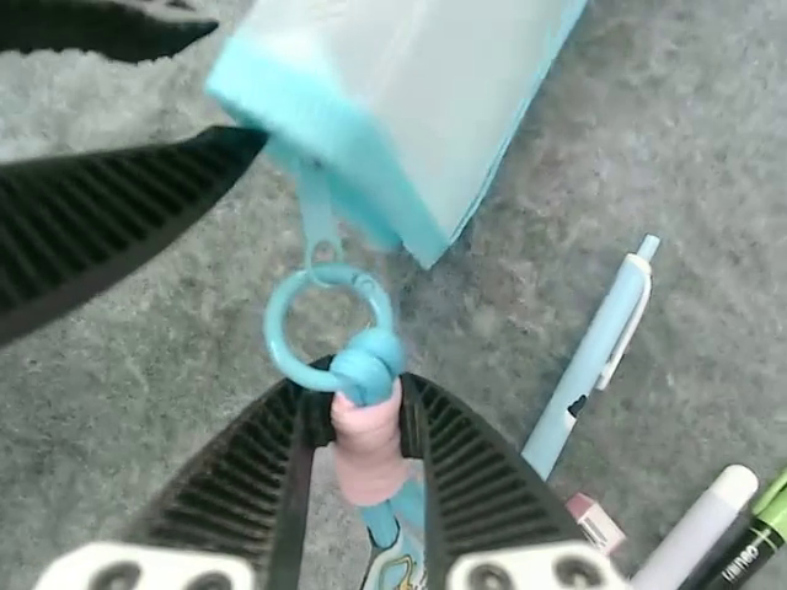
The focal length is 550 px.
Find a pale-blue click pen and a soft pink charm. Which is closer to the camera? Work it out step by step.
Pale-blue click pen: at (590, 369), depth ≈ 19.8 cm
Soft pink charm: at (365, 449), depth ≈ 12.3 cm
Compare the depths: 12.3 < 19.8
Closer: soft pink charm
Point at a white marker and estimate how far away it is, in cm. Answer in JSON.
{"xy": [696, 531], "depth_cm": 19.8}
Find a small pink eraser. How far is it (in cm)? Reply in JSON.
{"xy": [595, 521], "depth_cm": 18.5}
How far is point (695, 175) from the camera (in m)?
0.209
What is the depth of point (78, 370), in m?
0.185
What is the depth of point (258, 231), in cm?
19.2
